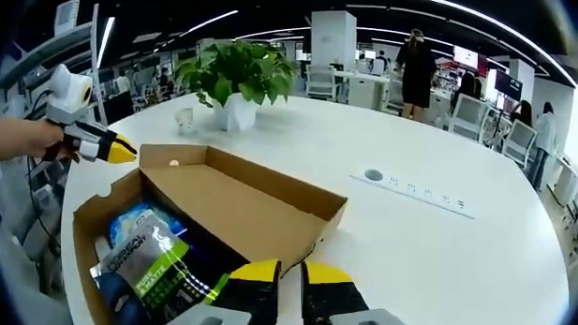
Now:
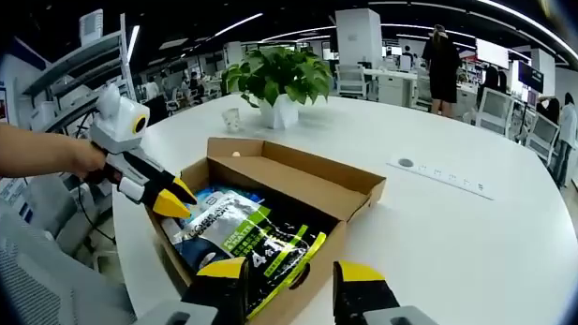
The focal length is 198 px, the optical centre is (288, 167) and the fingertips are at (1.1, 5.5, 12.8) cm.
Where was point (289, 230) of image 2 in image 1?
[205, 280]
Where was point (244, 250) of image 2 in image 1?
[156, 299]
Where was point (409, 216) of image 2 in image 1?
[376, 245]
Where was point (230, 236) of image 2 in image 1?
[143, 276]
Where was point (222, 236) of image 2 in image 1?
[135, 276]
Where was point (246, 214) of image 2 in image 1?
[163, 249]
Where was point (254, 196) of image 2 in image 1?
[176, 223]
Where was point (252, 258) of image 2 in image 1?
[164, 311]
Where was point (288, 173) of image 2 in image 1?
[227, 191]
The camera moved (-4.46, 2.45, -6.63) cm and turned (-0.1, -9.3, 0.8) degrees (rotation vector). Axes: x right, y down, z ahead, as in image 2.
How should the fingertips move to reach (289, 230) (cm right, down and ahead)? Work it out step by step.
In image 1: (205, 280)
Lens distortion: too large to triangulate
Depth ~ 21.2 cm
Right of the camera ~ 0.1 cm
Down from the camera ~ 7.0 cm
Offset = (right, down, depth) - fingertips = (0.1, 7.0, 21.2) - (1.1, 5.5, 12.8) = (-1.0, 1.5, 8.4) cm
Between the fingers? no
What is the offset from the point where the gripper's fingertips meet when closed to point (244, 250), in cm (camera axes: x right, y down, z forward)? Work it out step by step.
In image 1: (156, 299)
Lens distortion: too large to triangulate
Depth ~ 19.4 cm
Right of the camera ~ -4.6 cm
Down from the camera ~ 8.8 cm
Offset = (right, down, depth) - fingertips = (-4.6, 8.8, 19.4) - (1.1, 5.5, 12.8) = (-5.7, 3.3, 6.6) cm
Between the fingers? no
